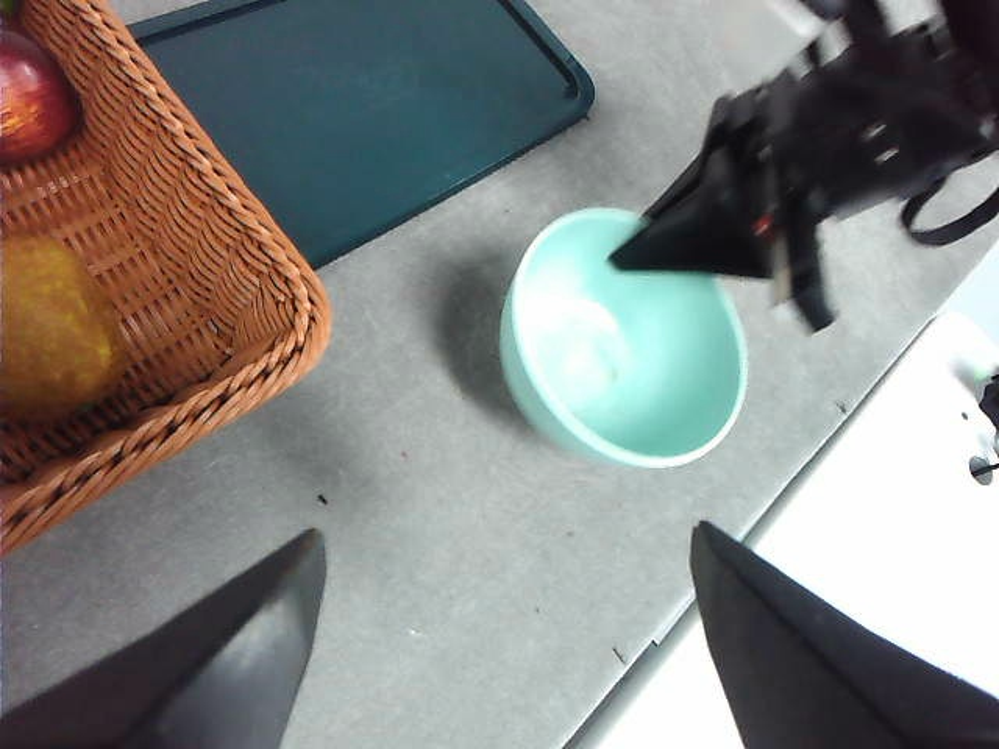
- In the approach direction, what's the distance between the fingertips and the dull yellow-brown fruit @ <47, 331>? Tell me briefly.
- Around 14.7 cm forward.
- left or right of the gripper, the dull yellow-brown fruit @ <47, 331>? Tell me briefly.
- Left, that's it.
